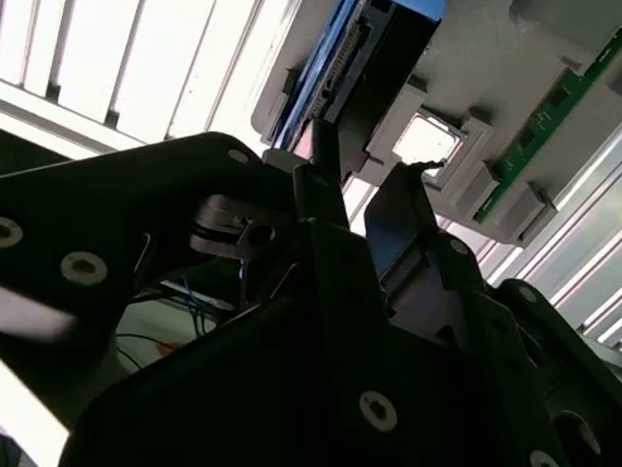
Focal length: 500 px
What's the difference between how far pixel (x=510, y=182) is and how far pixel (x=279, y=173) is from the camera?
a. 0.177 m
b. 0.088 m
a. 0.177 m
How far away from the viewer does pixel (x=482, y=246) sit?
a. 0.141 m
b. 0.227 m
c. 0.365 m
c. 0.365 m
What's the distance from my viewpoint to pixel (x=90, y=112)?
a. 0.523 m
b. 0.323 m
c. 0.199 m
b. 0.323 m
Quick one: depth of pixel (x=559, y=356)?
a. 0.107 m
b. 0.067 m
a. 0.107 m
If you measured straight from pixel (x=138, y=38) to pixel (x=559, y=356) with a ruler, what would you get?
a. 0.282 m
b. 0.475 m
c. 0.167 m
a. 0.282 m
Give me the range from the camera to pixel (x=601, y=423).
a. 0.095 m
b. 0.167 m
a. 0.095 m
